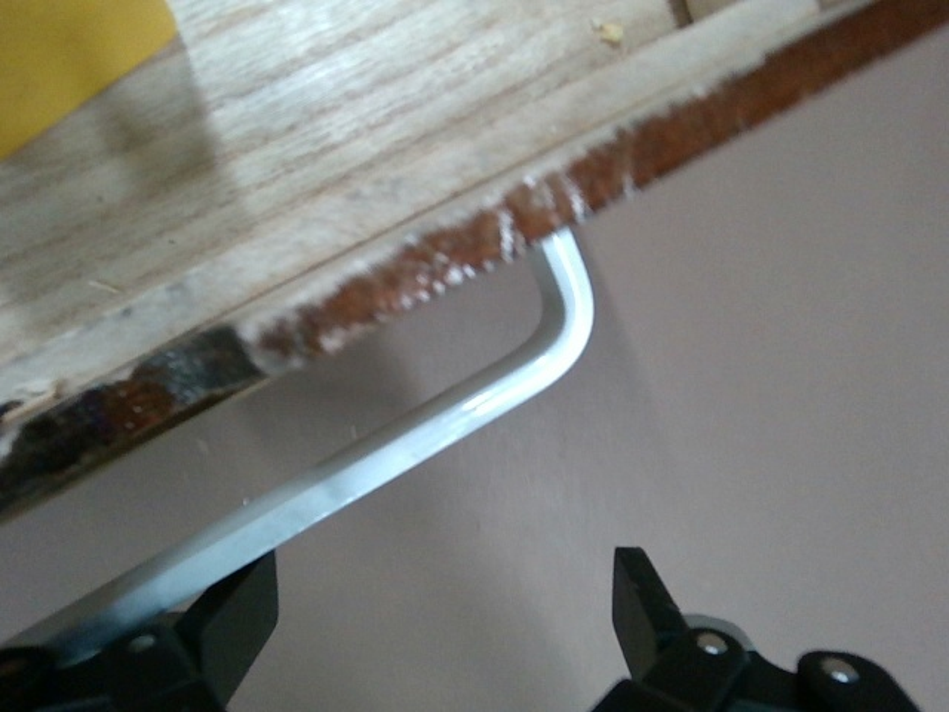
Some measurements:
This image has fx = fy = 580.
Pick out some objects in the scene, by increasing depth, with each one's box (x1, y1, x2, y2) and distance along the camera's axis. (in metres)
1. silver metal handle: [9, 230, 593, 660], 0.115 m
2. yellow paper: [0, 0, 176, 159], 0.165 m

